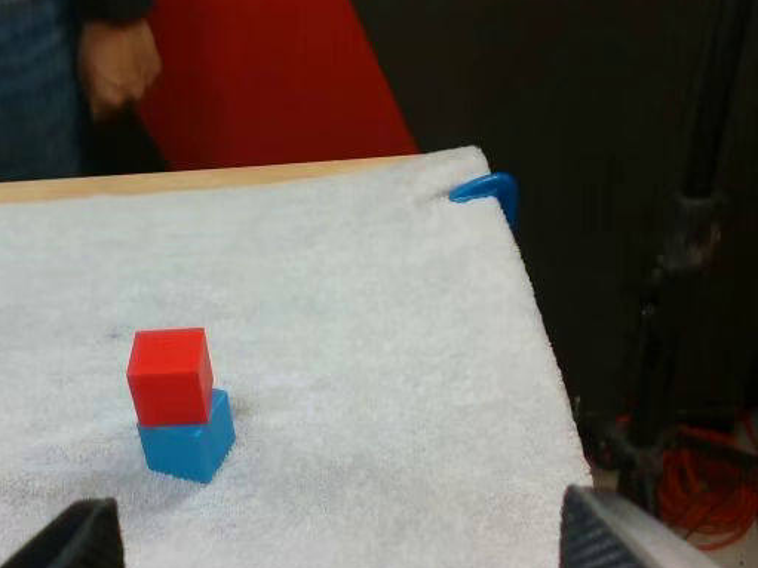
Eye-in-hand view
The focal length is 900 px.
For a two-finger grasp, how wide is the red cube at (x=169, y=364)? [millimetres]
It measures about 46 mm.
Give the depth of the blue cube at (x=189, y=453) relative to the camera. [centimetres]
About 51.0 cm from the camera.
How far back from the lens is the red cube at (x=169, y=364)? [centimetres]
It's roughly 48.8 cm from the lens.
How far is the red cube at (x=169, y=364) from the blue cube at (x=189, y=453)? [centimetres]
Around 5.6 cm.
